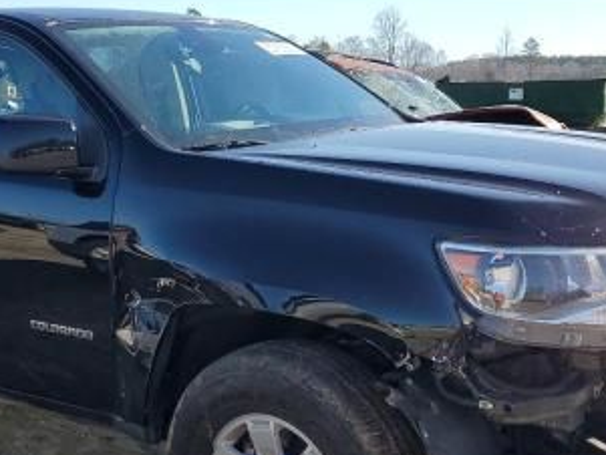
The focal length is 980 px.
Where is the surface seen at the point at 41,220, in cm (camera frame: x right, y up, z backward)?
(-93, 3, -345)

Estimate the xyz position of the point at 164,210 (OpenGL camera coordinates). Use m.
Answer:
(-0.45, 0.06, -3.19)

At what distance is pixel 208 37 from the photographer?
13.9ft

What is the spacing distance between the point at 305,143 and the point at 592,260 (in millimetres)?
1205

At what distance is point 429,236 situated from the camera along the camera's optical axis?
2755 millimetres

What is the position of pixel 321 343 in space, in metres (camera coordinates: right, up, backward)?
(0.05, -0.36, -3.04)

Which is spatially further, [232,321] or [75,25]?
[75,25]

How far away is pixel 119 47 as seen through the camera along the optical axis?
12.4ft

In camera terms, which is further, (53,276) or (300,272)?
(53,276)

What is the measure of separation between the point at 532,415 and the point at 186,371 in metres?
1.24

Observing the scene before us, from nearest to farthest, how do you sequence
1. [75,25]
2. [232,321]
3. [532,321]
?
[532,321] → [232,321] → [75,25]

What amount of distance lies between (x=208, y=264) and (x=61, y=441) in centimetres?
187

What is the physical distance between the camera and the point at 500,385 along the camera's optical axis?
271 centimetres

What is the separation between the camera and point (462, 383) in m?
2.70

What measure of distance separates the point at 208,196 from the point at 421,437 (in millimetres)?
1019

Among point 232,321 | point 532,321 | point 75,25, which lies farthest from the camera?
point 75,25

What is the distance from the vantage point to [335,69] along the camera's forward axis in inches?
187

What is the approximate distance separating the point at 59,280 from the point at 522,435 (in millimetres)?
1655

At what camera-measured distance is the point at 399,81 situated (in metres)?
10.6

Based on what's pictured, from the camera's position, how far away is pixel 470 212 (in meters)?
2.74

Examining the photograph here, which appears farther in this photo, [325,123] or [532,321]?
[325,123]

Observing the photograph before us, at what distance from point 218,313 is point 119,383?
1.73ft

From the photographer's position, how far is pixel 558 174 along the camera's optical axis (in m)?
3.03
